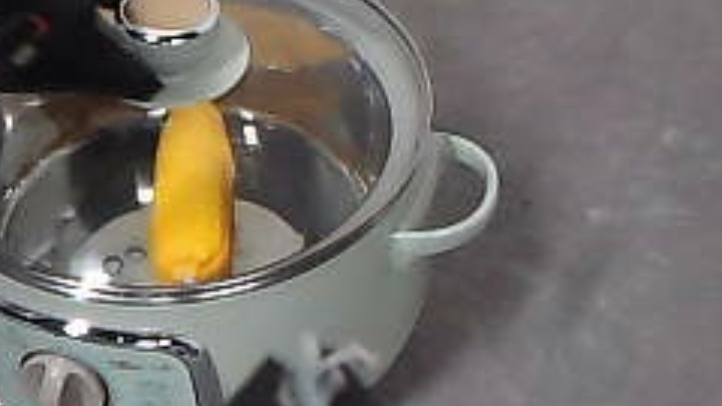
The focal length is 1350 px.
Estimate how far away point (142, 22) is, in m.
0.580
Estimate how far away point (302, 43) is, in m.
0.681
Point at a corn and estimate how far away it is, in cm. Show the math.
Pixel: (197, 193)
Edge pixels: (154, 193), (236, 193)
Span in pixels = 236 - 154 = 82 px
True span: about 3.9 cm
Depth = focal length * true span / span in pixels = 1350 * 3.9 / 82 = 64.2 cm
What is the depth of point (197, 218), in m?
0.631
